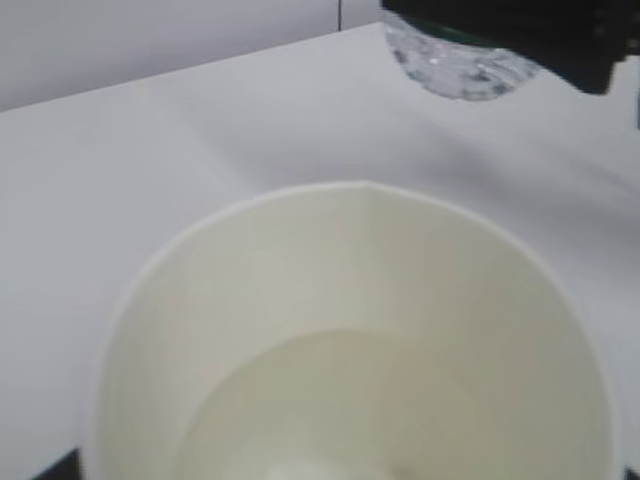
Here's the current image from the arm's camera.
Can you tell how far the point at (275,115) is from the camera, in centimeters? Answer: 36.0 cm
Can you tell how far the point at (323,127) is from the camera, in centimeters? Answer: 35.2 cm
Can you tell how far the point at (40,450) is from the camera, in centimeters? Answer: 19.1 cm
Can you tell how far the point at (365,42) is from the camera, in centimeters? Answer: 44.9 cm
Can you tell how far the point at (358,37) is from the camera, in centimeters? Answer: 45.7 cm
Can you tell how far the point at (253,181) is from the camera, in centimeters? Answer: 30.7 cm
